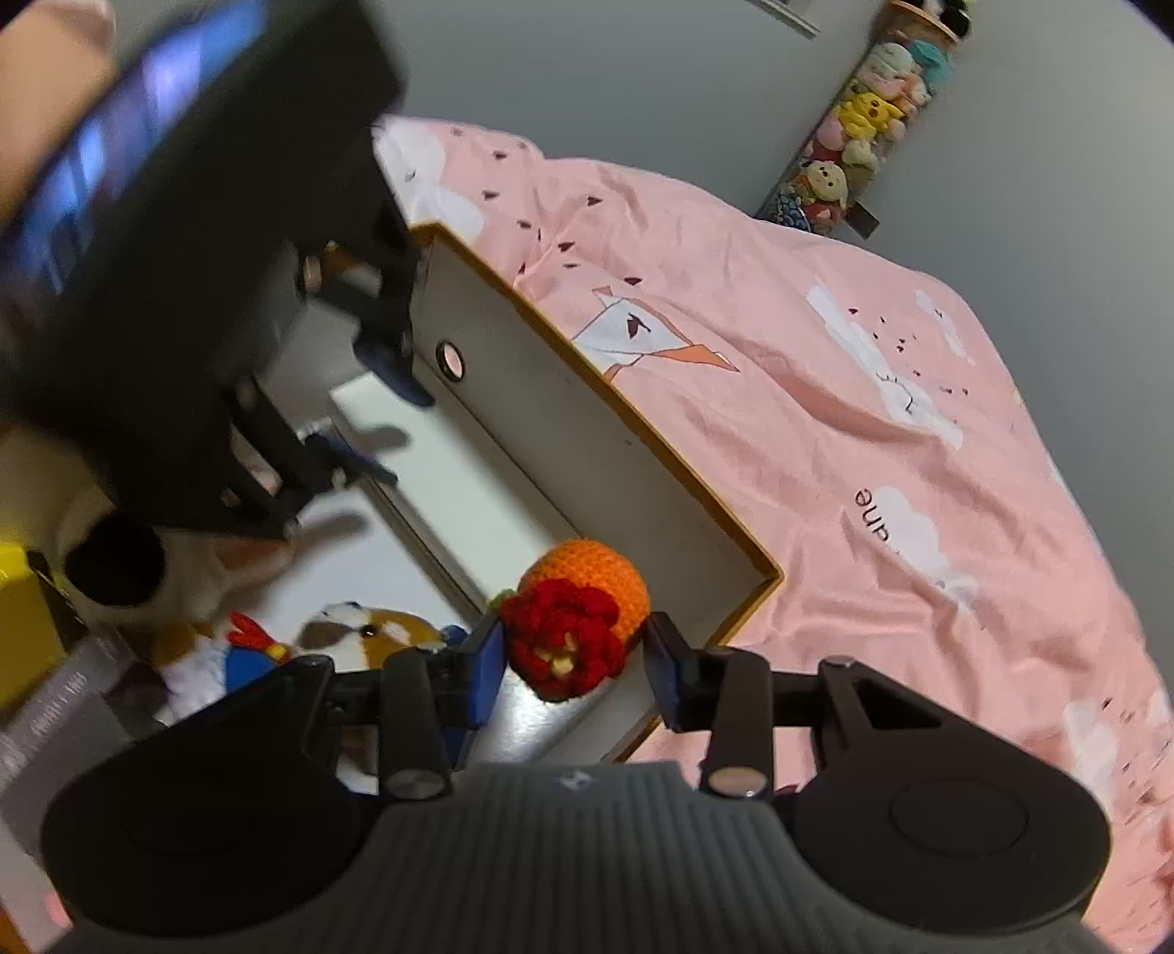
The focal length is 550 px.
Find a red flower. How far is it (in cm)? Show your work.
Position in the image: (564, 647)
Edge pixels: (551, 579), (578, 695)
Size in pixels = sqrt((578 - 551)**2 + (695 - 579)**2) = 119 px
Actual size ~ 3.0 cm
Distance = focal length * actual size / size in pixels = 550 * 3.0 / 119 = 13.9 cm
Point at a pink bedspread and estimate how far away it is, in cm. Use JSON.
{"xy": [825, 382], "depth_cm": 43.8}
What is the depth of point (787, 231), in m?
0.68
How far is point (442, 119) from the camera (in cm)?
110.1
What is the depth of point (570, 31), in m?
0.99
